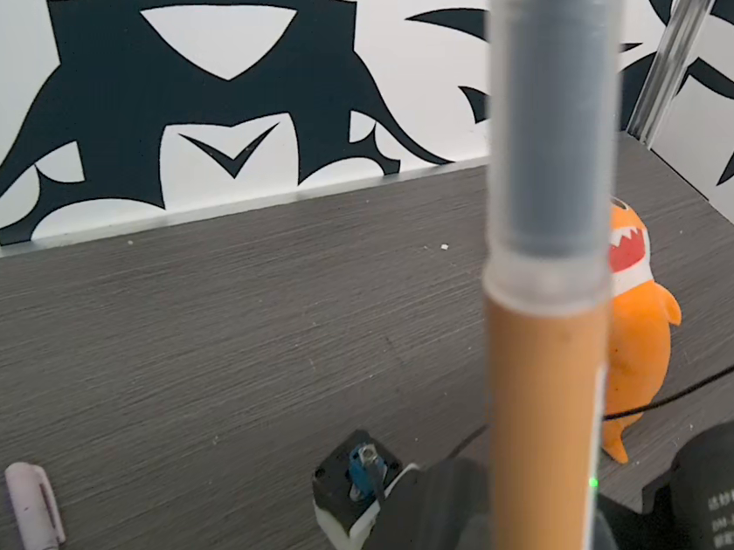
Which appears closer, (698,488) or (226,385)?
(698,488)

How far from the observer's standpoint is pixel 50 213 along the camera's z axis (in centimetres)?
58.5

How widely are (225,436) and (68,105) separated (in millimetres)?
278

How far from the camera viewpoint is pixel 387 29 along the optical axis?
0.587m

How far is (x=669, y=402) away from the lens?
18.77 inches

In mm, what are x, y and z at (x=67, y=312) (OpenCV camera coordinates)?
(-208, 22, 517)

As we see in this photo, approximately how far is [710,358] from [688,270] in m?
0.123

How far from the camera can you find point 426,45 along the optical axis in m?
0.616

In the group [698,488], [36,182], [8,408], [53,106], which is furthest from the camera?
[36,182]

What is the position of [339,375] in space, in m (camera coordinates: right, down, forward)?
(-0.014, 0.072, 0.490)

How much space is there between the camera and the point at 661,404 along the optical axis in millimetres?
460

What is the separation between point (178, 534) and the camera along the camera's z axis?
40.9 centimetres

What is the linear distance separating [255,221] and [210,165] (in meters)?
0.065

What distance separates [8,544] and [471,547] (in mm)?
389

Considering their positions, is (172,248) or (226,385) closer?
(226,385)

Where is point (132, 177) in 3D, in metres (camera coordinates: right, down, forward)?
(-0.195, -0.085, 0.592)

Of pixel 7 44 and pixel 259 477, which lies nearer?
pixel 259 477

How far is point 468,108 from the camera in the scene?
0.693 m

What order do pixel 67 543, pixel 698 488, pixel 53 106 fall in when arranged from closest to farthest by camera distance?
pixel 698 488, pixel 67 543, pixel 53 106

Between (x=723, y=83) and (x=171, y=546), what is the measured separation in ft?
2.541

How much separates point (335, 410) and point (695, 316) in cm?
37.3

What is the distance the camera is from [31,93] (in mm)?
519

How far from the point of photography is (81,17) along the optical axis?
0.494 metres
